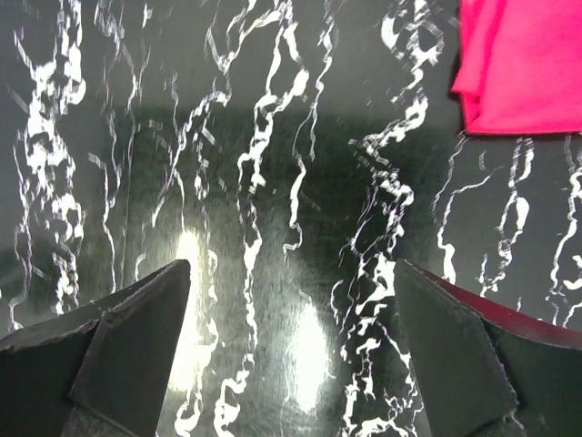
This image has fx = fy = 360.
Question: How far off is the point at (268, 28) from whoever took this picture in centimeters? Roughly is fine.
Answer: 32 centimetres

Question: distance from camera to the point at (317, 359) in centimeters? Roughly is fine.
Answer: 33 centimetres

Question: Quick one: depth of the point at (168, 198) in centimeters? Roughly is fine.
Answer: 34 centimetres

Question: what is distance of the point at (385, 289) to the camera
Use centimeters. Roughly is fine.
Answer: 32 centimetres

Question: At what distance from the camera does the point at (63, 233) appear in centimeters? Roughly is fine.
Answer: 35 centimetres

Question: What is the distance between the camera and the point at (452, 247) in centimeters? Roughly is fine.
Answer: 32 centimetres

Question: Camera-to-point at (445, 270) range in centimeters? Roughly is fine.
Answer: 32 centimetres

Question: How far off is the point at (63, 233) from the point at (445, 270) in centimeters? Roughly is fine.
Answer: 37 centimetres

